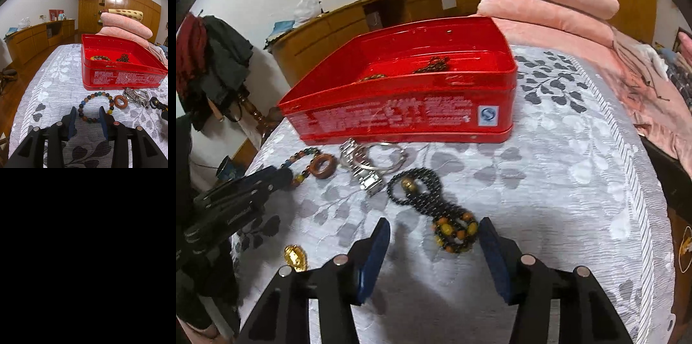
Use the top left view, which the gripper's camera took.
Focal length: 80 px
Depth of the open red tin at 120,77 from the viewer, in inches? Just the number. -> 5.4
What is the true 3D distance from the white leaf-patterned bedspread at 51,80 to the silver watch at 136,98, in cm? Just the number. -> 19.6
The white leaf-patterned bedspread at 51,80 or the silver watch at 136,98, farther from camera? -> white leaf-patterned bedspread
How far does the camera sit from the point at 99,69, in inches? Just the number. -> 4.9
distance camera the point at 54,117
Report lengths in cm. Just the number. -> 11.9
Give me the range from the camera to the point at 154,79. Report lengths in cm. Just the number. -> 14.5
